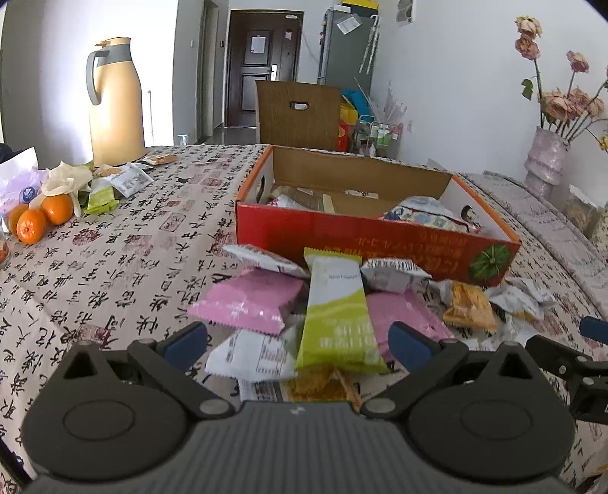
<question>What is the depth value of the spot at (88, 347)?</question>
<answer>~0.07 metres.</answer>
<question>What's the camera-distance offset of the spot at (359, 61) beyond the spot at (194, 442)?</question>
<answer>~2.43 metres.</answer>
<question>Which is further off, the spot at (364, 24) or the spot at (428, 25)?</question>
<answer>The spot at (364, 24).</answer>
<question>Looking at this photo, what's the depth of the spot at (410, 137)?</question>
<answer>~1.78 metres.</answer>
